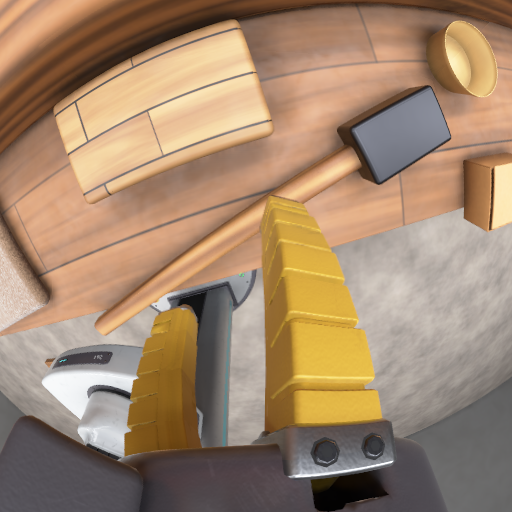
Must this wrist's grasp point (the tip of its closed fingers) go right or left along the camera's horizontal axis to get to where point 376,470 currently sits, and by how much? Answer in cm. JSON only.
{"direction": "right", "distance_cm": 2.0}

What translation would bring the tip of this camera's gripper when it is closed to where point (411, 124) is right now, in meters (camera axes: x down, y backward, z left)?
(-0.170, -0.089, -0.173)

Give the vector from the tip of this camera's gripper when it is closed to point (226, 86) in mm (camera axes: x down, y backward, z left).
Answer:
(-180, -64, 27)

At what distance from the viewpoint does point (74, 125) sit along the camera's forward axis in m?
0.204

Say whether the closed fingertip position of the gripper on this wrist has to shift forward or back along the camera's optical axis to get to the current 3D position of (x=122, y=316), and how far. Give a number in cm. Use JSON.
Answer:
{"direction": "forward", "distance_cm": 21.2}

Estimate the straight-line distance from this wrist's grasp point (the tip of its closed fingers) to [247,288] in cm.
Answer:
95.5

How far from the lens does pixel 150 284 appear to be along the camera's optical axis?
329 millimetres

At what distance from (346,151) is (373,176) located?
4.1 centimetres

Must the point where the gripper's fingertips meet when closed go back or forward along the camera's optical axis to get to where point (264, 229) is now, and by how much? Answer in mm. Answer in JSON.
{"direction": "back", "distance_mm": 37}

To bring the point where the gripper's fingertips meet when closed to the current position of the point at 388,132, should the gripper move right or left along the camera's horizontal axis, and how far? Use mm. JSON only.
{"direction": "right", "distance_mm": 142}

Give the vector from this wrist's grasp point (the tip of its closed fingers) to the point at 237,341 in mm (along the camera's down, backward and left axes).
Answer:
(506, -1416, 115)

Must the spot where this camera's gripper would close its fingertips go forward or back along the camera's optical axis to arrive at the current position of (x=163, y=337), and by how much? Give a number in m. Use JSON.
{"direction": "back", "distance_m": 0.021}

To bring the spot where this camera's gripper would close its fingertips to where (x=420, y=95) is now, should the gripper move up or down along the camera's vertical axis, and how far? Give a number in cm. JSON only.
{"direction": "up", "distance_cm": 20.4}

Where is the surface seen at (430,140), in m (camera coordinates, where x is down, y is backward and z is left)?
(-0.134, -0.235, -0.203)

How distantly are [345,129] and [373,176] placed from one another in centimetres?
6.0

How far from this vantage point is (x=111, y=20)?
0.122 metres

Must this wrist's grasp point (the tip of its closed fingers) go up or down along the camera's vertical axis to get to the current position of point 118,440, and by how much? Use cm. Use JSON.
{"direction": "down", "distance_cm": 28.8}

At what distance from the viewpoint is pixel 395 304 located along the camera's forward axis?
149.5 centimetres

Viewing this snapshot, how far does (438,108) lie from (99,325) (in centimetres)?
56.4

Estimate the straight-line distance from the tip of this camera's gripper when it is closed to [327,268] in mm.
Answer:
79
